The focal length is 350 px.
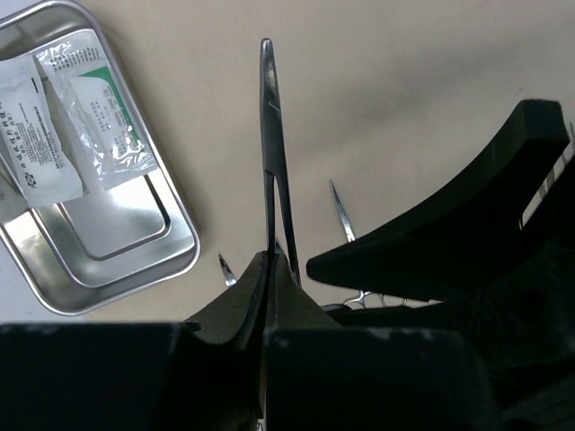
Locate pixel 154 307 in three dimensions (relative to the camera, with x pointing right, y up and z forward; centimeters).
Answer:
(-13.6, -9.1, 36.4)

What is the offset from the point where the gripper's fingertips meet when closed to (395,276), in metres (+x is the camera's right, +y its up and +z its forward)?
(0.053, -0.008, 0.004)

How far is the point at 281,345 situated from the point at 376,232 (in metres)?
0.12

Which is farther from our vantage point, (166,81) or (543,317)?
(166,81)

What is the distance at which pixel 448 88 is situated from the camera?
0.33 metres

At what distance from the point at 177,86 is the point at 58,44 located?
0.10 m

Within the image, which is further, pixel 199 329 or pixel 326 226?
pixel 326 226

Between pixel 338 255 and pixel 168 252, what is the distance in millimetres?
240

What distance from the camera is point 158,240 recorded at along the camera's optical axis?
349 mm

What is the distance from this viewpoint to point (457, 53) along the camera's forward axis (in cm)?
32.2

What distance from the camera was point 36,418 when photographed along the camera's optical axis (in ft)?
0.09

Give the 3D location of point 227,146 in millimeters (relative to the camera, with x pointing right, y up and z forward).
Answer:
(-54, 68, 332)

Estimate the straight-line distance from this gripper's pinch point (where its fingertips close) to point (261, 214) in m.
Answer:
0.20

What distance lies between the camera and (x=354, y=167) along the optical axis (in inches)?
13.44

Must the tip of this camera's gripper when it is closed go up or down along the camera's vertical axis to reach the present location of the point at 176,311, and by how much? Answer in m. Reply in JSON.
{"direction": "down", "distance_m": 0.078}

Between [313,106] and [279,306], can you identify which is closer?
[279,306]

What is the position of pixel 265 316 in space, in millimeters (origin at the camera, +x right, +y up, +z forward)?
(-5, -23, 84)

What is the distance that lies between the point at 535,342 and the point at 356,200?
0.28 meters

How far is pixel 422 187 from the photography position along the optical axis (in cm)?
34.8

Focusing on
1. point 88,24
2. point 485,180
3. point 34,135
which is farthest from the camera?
point 34,135

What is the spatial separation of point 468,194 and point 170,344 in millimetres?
111

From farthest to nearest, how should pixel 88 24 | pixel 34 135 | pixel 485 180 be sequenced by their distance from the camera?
pixel 34 135, pixel 88 24, pixel 485 180

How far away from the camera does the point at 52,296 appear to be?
0.32 metres

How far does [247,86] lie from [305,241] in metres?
0.16

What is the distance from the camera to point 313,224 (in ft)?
1.16

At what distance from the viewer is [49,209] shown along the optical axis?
33.7cm

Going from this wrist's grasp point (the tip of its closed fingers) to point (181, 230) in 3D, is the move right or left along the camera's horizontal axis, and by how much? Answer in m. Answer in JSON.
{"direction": "left", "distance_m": 0.097}
